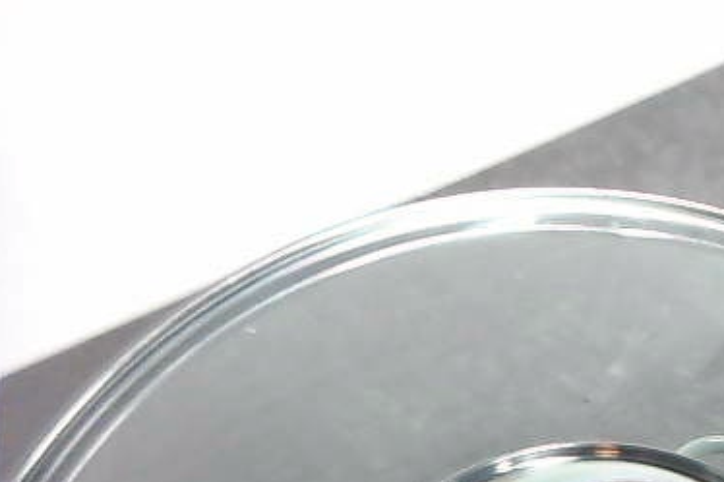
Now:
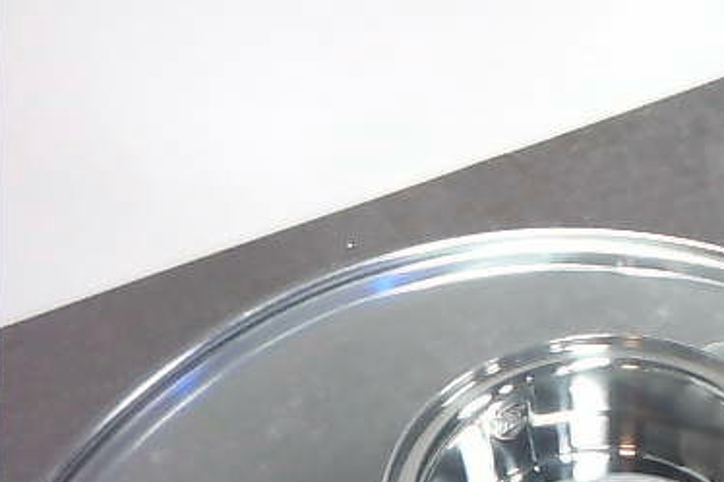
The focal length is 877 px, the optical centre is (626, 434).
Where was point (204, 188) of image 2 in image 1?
[59, 269]
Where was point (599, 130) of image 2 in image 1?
[521, 163]
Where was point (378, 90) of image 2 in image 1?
[262, 138]
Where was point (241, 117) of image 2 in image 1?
[96, 184]
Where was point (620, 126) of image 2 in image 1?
[544, 157]
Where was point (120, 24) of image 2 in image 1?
out of view
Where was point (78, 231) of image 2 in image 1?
out of view
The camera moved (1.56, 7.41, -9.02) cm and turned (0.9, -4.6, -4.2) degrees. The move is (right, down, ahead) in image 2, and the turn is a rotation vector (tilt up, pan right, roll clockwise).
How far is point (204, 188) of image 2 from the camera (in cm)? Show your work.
Same point in image 1: (59, 269)
Lens distortion: small
Without the rotation = (59, 269) rotated by (-0.9, 4.6, 4.2) degrees = (168, 254)
Parallax in y = 254 - 188 = 66 px
Pixels from centre = 254 - 434 = -180 px
Depth = (focal length · move down - pixels from centre · move ahead) / parallax = (877 · 7.41 - (-180) · (-9.02)) / 66 = (6498.57 - 1623.6) / 66 = 4874.97 / 66 = 73.9 cm
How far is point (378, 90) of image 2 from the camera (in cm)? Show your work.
Same point in image 1: (262, 138)
Lens distortion: small
Without the rotation = (262, 138) rotated by (-0.9, 4.6, 4.2) degrees = (365, 139)
Parallax in y = 139 - 90 = 49 px
Pixels from centre = 139 - 434 = -295 px
Depth = (focal length · move down - pixels from centre · move ahead) / parallax = (877 · 7.41 - (-295) · (-9.02)) / 49 = (6498.57 - 2660.9) / 49 = 3837.67 / 49 = 78.3 cm
